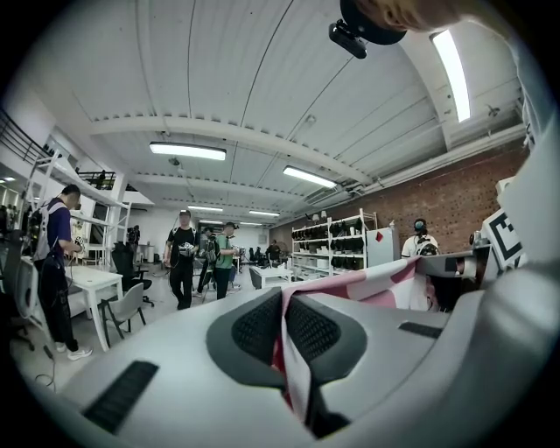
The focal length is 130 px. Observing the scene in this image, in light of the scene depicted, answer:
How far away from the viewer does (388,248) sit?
6.493 ft

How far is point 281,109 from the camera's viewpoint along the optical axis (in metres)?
1.367

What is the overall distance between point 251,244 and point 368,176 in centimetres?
475.7

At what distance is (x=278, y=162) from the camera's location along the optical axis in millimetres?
2526

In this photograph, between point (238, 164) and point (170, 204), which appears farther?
point (170, 204)

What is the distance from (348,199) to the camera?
3.484m

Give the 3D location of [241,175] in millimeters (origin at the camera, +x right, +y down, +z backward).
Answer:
(-935, -1148, -3001)

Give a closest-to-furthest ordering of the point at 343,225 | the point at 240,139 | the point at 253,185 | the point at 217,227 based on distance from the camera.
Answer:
the point at 240,139, the point at 343,225, the point at 253,185, the point at 217,227

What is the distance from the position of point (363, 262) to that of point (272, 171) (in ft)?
9.237

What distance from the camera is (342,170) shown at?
93.33 inches

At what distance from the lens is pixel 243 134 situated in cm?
160.8

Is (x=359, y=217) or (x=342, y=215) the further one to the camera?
(x=342, y=215)

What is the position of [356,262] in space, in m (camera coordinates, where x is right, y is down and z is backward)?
(1.704, 0.892, -2.613)

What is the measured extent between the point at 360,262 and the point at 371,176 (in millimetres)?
2112

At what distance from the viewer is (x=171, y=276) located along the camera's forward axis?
5.427ft

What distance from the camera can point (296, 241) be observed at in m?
4.886

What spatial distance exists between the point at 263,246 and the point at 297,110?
499.1 centimetres
